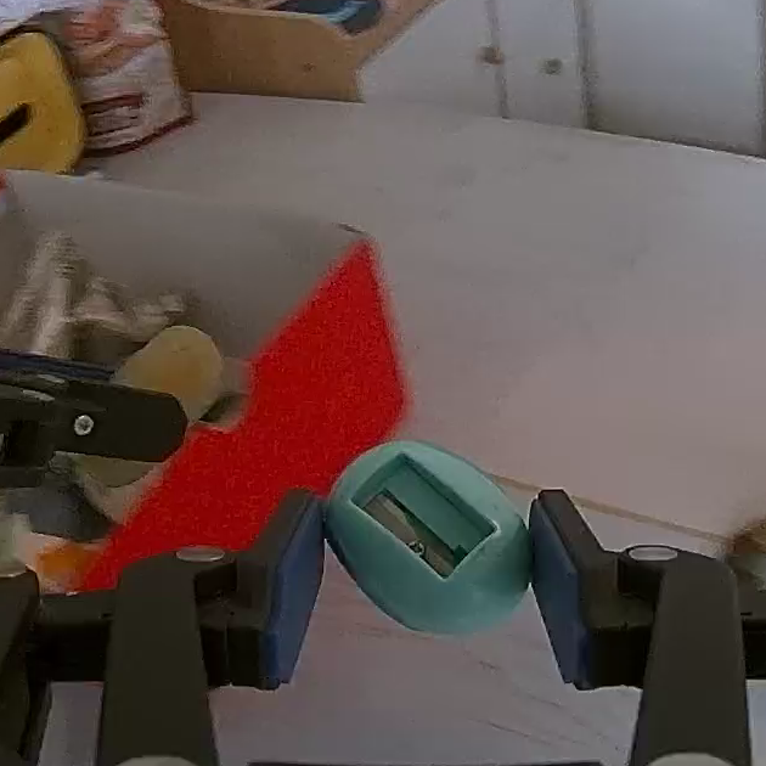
[request] Would a finger opening of 6 cm be too small for the smooth teal egg-shaped sharpener? Return JSON.
[reply] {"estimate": false}
[request] Benchmarked against the smooth teal egg-shaped sharpener, is the red box located at (309, 347) farther or closer from the viewer's standpoint? Return JSON.
[reply] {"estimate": "farther"}
[request] To drag the smooth teal egg-shaped sharpener across to the yellow case located at (5, 106), does it go up or down in the image? Return JSON.
[reply] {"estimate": "up"}
